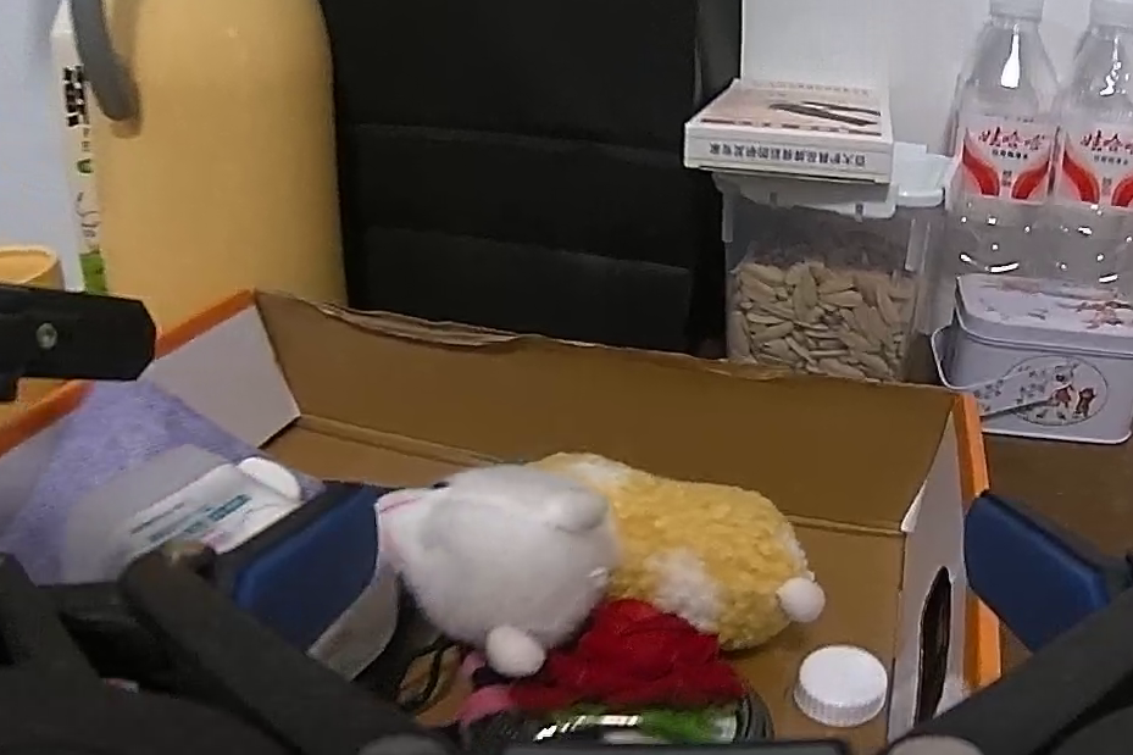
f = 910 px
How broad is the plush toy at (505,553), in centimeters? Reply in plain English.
Side to side, the width of the plush toy at (505,553) is about 5.4 cm.
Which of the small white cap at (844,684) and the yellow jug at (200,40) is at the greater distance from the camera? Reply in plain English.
Of the small white cap at (844,684) and the yellow jug at (200,40), the one sitting further away is the yellow jug.
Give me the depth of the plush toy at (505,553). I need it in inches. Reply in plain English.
From where the picture was taken, the plush toy at (505,553) is about 8.4 in away.
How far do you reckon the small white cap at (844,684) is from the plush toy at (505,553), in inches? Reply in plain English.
The direct distance between the small white cap at (844,684) and the plush toy at (505,553) works out to 4.8 in.
